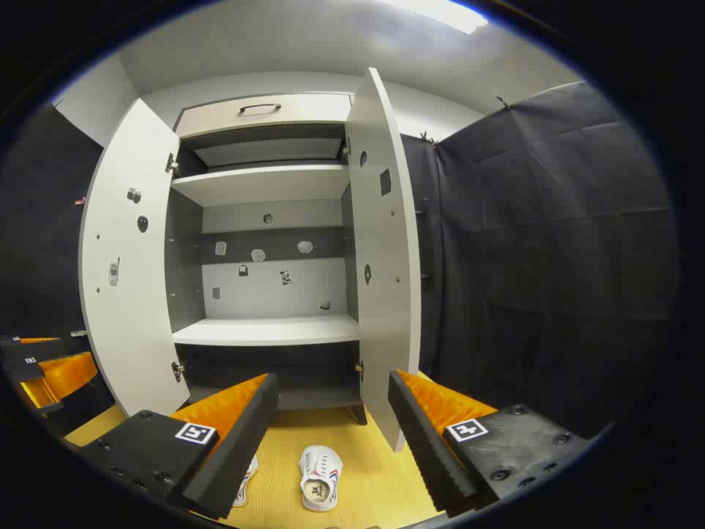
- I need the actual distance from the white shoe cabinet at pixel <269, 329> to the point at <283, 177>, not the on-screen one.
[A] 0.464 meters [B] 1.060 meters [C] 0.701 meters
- A
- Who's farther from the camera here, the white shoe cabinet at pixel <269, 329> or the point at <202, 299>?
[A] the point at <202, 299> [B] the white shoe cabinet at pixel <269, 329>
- A
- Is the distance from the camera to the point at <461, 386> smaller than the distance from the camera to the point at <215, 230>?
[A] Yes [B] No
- B
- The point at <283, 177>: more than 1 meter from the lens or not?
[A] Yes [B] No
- B
